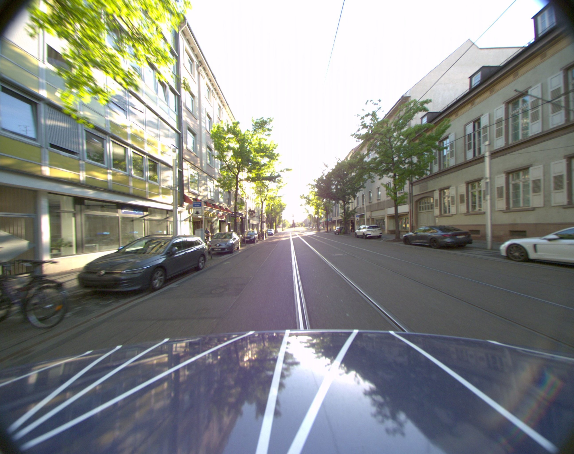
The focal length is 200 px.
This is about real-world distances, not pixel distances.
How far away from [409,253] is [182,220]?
16.6 metres

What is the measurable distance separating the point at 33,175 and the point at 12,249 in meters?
2.61

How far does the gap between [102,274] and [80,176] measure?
6636mm

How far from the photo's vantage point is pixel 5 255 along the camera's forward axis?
640 centimetres

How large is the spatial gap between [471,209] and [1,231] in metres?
26.1

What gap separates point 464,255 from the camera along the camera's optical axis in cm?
1030

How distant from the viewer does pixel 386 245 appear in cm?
1648

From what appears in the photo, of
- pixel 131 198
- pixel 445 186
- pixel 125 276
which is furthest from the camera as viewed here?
pixel 445 186

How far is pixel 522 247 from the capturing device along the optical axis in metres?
7.65

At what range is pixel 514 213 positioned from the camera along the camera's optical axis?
41.3ft

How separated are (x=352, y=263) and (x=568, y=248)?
21.7 ft

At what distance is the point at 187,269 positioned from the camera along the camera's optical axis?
7205mm

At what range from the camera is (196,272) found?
801cm

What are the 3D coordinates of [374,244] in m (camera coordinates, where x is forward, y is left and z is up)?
(17.87, -7.62, -1.32)

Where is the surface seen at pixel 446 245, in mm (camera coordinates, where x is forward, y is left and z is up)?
(11901, -9379, -967)

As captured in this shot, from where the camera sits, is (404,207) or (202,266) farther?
(404,207)

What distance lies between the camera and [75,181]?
841 cm

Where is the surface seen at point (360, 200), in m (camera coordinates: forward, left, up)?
(39.93, -14.29, 5.57)

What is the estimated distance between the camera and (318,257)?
1111cm

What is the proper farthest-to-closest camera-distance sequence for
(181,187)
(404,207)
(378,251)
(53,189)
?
(404,207) → (181,187) → (378,251) → (53,189)

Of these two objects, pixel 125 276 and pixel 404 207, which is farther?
pixel 404 207

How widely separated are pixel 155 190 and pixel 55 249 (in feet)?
20.7

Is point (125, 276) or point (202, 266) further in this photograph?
point (202, 266)
